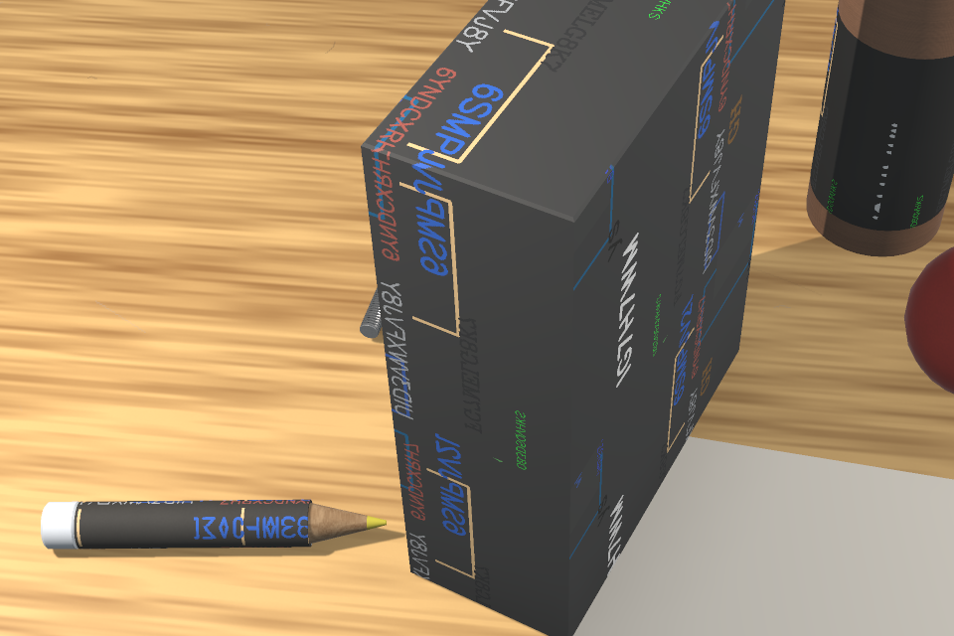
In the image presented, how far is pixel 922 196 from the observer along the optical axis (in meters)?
0.636

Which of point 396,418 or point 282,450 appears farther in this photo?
point 282,450

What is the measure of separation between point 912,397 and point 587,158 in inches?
9.98

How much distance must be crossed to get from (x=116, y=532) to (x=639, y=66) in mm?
258

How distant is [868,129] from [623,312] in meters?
0.199

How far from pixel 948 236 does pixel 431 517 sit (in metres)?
0.268

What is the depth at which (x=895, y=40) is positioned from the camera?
0.579 metres

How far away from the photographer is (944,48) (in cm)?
57.9

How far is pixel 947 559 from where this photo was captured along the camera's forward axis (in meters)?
0.560

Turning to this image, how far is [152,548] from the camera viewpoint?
56.9 cm

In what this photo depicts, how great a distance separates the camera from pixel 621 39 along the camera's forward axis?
1.440 feet

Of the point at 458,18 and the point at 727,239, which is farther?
the point at 458,18

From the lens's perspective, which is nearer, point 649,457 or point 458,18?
point 649,457

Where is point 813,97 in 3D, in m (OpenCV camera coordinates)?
(0.151, -0.099, 0.725)

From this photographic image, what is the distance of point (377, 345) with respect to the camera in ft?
2.085

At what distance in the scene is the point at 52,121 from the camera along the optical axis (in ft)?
2.402

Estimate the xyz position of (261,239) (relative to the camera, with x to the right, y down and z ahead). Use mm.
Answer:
(-90, -33, 677)
